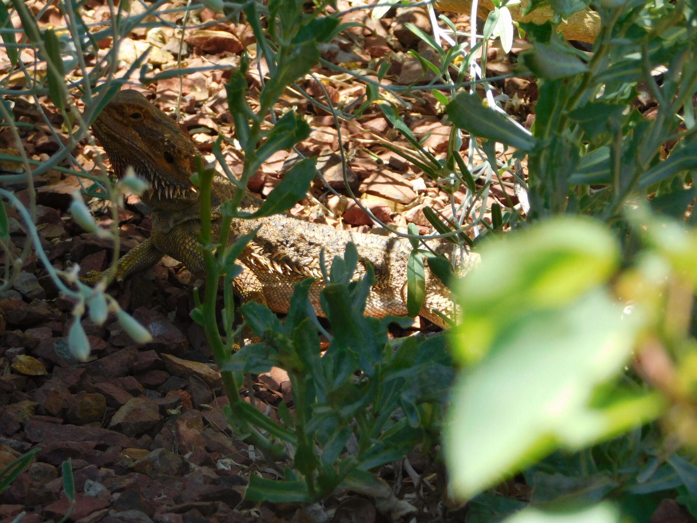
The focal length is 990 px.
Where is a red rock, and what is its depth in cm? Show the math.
Location: (71, 433)
Edges: (24, 429), (129, 439)
Apparent span = √((129 - 24)² + (439 - 429)²) = 105 px
Actual span ≈ 5.8 cm
Depth = focal length · actual span / apparent span = 990 · 5.8 / 105 = 54.7 cm
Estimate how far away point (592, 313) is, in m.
0.29
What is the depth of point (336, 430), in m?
0.43
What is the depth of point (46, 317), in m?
0.67
